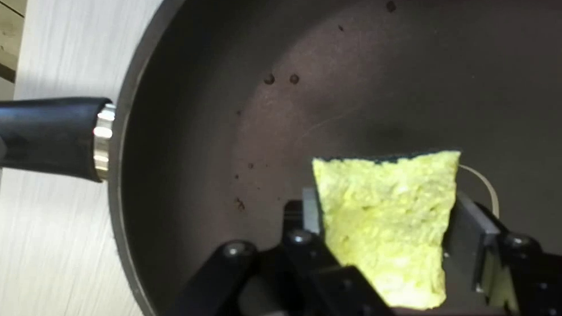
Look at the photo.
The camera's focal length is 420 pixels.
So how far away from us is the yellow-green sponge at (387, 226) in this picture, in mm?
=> approx. 148 millimetres
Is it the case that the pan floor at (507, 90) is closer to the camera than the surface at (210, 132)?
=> yes
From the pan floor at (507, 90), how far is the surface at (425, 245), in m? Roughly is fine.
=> approx. 0.09 metres
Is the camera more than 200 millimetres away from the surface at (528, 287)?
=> no
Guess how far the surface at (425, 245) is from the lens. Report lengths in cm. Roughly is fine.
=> approx. 15 centimetres
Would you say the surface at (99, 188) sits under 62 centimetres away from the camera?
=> yes
